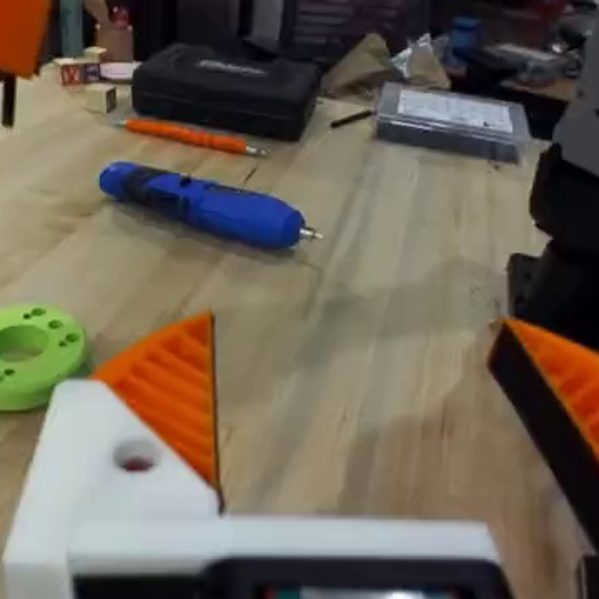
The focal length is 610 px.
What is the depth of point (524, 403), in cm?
17.1
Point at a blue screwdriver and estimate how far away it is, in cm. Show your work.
Position in the image: (205, 203)
Edge pixels: (99, 175), (316, 236)
Size in the image = sqrt((316 - 99)^2 + (236 - 175)^2) = 225 px
Actual size ≈ 22.1 cm
Depth = focal length * actual size / size in the image = 610 * 22.1 / 225 = 59.9 cm
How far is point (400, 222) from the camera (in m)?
0.624
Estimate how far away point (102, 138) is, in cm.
74.3
